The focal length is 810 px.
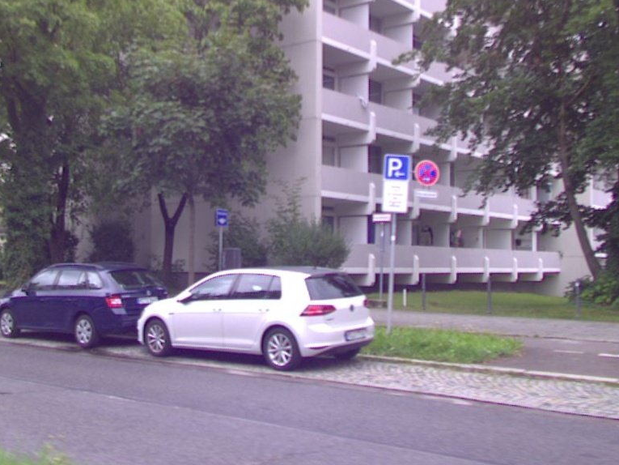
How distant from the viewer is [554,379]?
11040mm

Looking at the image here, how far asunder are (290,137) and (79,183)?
973 cm

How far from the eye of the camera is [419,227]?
121 feet

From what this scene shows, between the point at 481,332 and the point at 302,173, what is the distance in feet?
43.2

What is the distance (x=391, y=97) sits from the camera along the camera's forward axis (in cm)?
3422

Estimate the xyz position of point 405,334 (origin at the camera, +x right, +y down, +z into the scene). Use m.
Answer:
(1.61, 1.69, 14.02)

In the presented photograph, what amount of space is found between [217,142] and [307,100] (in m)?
11.3

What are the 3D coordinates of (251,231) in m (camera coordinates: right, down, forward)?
(-2.17, -0.04, 29.27)

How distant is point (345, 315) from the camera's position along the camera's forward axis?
11.6 m

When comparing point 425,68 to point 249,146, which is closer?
point 249,146

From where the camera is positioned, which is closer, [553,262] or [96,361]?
[96,361]

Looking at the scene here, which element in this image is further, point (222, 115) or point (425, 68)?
point (425, 68)

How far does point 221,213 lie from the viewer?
25334 millimetres

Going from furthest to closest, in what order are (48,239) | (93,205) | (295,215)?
(93,205) → (295,215) → (48,239)

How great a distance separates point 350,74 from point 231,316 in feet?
67.8

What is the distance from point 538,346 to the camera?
14.1 meters

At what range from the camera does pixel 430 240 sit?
36555 millimetres

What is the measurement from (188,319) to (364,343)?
9.14 ft

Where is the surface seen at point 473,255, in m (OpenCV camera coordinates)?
(7.38, 1.03, 37.73)

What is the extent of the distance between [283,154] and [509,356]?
16815mm

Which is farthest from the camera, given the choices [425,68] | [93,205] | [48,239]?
[425,68]

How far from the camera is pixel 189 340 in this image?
41.4 feet

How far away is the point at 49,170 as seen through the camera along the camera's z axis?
21.3 meters
